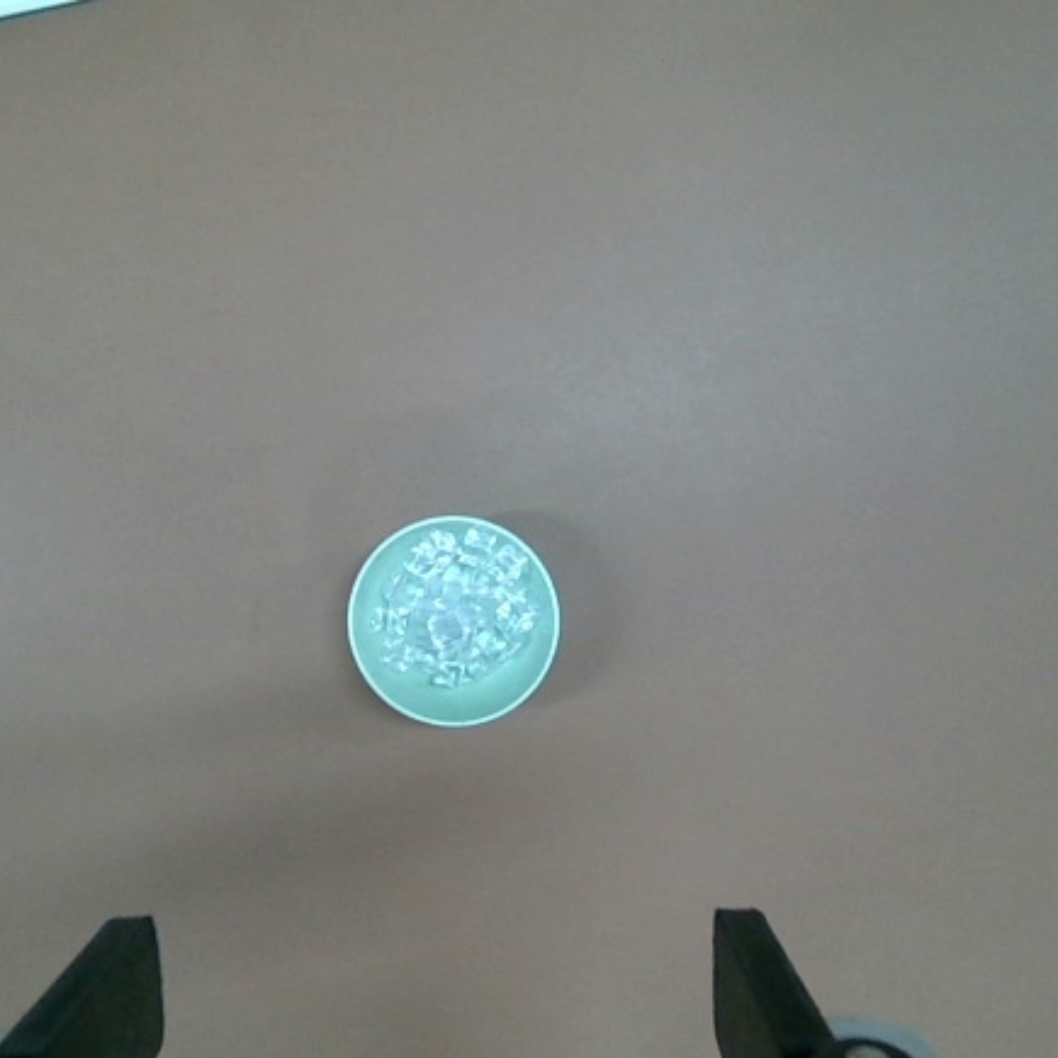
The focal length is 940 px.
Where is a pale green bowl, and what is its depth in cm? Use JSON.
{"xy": [485, 699], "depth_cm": 62.1}
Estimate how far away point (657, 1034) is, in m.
0.668
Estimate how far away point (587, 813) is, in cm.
65.6
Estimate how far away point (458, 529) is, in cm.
60.6
